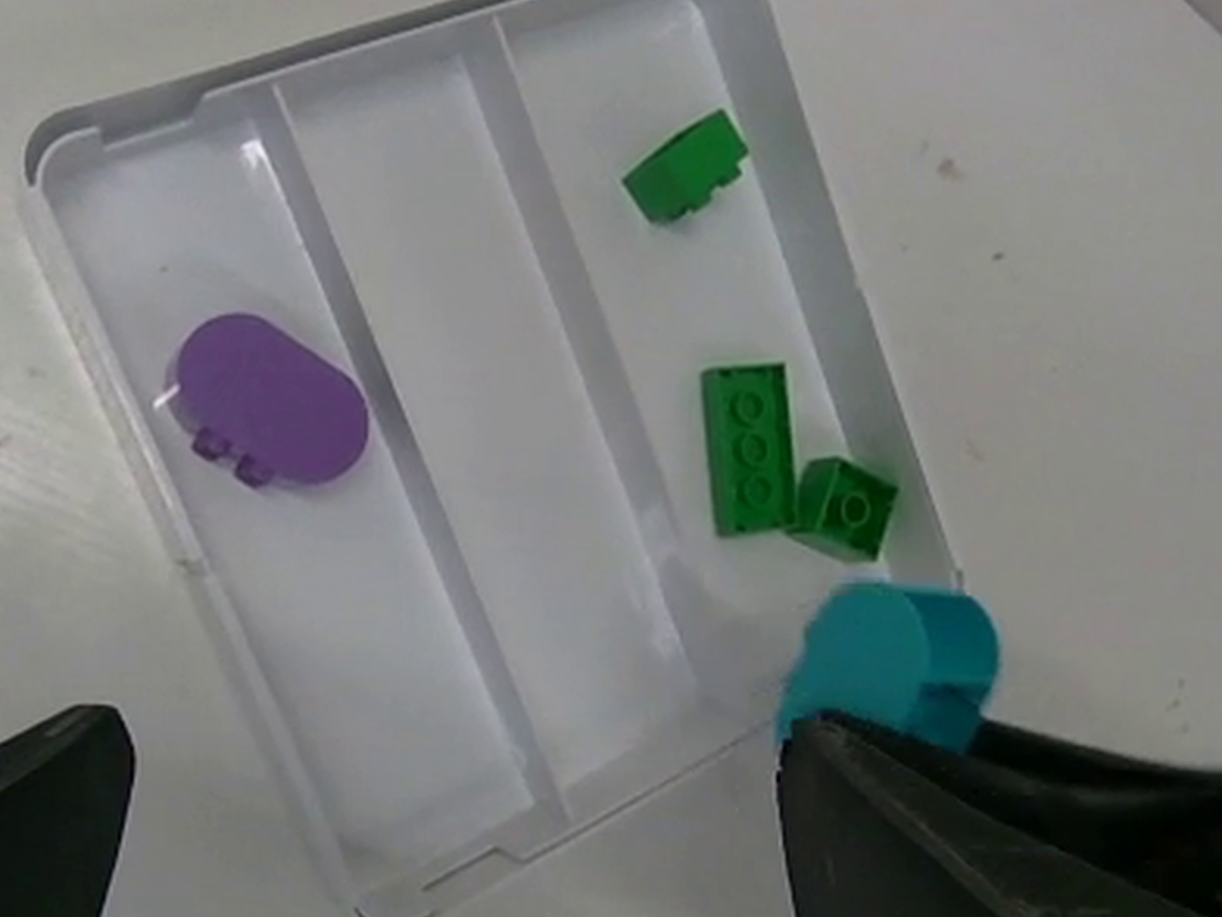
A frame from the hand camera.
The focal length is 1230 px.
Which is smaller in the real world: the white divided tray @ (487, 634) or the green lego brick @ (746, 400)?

The green lego brick

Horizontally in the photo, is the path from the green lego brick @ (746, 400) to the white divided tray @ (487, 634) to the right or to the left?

Left

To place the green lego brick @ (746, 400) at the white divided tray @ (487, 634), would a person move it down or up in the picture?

Down

